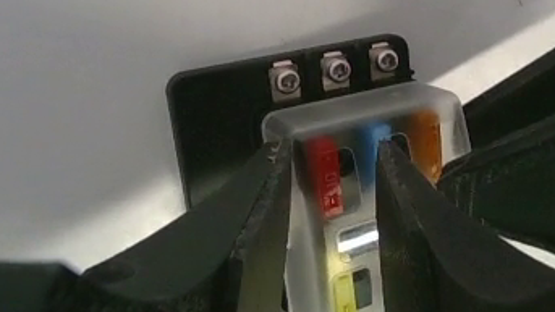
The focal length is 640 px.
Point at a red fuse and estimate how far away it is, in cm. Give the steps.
Position in the image: (324, 160)
Endpoints: (320, 137), (330, 218)
Span in the image = sqrt((330 - 320)^2 + (218 - 137)^2) = 82 px
Actual span: about 2.0 cm
Depth = focal length * actual span / span in the image = 640 * 2.0 / 82 = 15.6 cm
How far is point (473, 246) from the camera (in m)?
0.085
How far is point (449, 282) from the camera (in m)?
0.069
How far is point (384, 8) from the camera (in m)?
0.184
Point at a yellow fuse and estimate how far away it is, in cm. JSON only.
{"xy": [345, 306], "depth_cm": 15.7}
